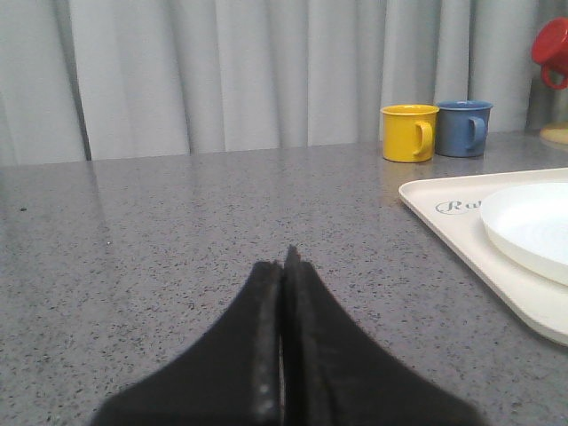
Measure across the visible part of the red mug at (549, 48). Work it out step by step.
True span ≈ 9.3 cm
Edges: (549, 21), (549, 86)
Apparent span = 86 - 21 = 65 px
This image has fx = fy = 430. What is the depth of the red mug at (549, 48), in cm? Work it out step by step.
Depth = focal length · true span / apparent span = 430 · 9.3 / 65 = 61.5 cm
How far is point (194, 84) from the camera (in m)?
0.672
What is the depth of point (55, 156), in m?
0.674
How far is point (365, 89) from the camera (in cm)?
70.5
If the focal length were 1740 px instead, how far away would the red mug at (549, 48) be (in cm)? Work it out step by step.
Depth = focal length · true span / apparent span = 1740 · 9.3 / 65 = 249.0 cm
